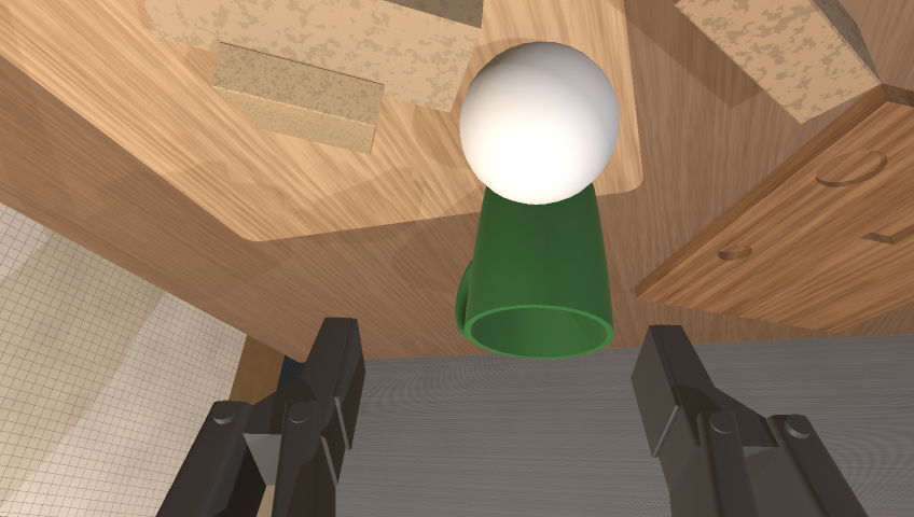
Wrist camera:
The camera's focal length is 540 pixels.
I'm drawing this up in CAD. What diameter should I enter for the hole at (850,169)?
Approx. 3.0 cm.
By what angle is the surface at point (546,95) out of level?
Approx. 64°.
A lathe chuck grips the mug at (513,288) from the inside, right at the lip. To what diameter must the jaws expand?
Approx. 7.2 cm.
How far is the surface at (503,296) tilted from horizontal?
Approx. 89°.
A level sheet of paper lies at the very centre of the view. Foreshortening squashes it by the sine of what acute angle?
Approx. 29°.
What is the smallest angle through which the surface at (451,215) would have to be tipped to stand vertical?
Approx. 87°.
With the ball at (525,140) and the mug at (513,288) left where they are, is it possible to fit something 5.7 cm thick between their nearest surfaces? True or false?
False.
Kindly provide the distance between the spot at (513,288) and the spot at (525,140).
Approx. 8.4 cm.
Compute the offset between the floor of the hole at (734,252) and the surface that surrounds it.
Approx. 0.6 cm.
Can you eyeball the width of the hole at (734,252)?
Approx. 2.0 cm.
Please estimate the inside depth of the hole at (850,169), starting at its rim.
Approx. 0.3 cm.
